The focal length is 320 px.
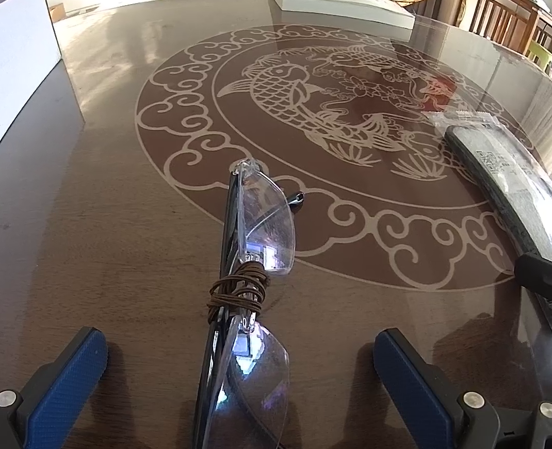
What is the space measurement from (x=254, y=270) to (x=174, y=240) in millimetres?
53

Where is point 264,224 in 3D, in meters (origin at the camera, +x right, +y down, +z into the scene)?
(-0.004, 0.000, 0.114)

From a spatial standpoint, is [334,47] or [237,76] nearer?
[237,76]

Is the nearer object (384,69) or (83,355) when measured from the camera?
(83,355)

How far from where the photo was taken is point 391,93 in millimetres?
237

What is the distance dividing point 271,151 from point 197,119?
54 mm

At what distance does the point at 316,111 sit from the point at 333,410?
177mm

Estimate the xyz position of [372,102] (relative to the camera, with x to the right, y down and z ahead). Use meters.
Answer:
(0.075, -0.093, 0.222)

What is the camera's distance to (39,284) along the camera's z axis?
114 millimetres

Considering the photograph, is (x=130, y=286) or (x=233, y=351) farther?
(x=130, y=286)

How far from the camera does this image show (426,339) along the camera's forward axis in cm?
11.8

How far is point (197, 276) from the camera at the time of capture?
4.96 inches

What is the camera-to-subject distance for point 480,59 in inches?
14.72

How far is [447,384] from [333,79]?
23.2 cm

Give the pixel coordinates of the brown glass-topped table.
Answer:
(123,203)

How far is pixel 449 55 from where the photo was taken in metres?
0.340

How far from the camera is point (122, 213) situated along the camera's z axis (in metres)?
0.141

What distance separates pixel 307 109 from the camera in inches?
8.07
